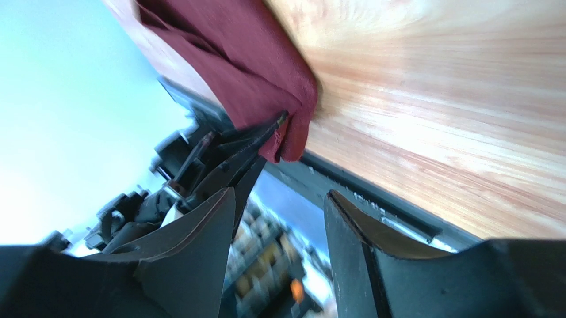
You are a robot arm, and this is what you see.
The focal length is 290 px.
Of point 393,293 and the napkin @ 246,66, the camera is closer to point 393,293.
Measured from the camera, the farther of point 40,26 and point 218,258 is point 40,26.
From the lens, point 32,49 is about 23.0 inches away.
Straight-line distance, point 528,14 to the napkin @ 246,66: 8.0 inches.
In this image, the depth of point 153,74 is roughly 28.6 inches.
